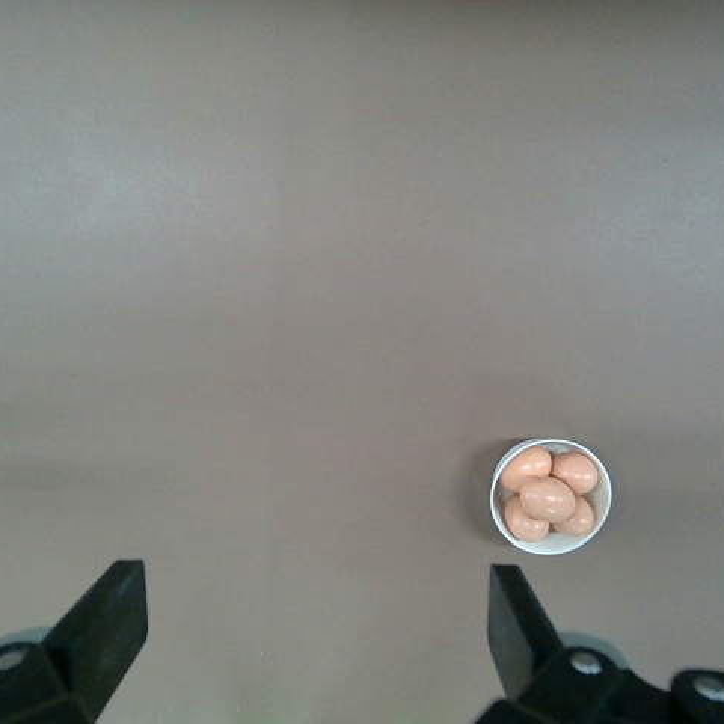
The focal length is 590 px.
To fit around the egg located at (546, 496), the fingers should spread 0.05 metres.
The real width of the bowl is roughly 0.12 metres.
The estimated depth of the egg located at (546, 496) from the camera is 0.55 metres.
